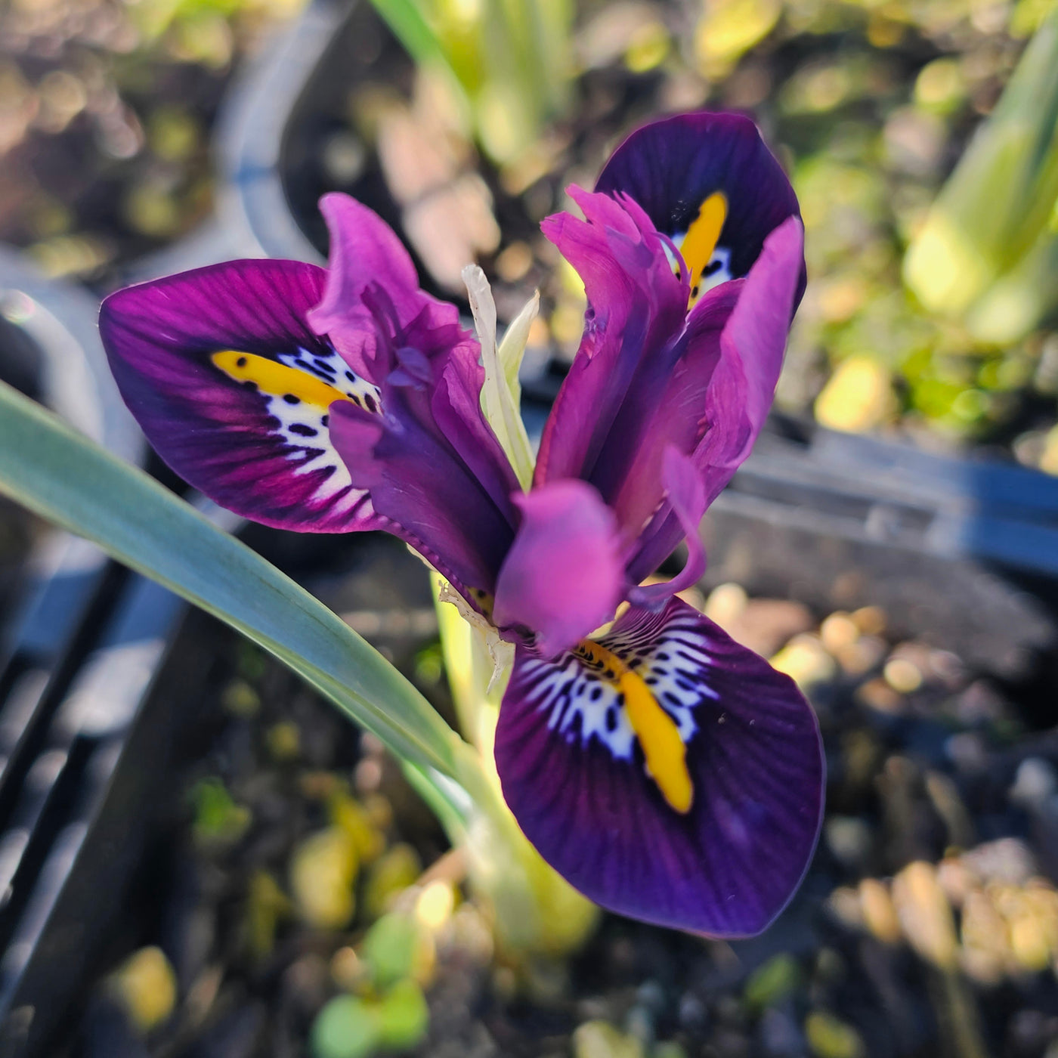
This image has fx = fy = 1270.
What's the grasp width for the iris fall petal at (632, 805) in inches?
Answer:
0.9 inches
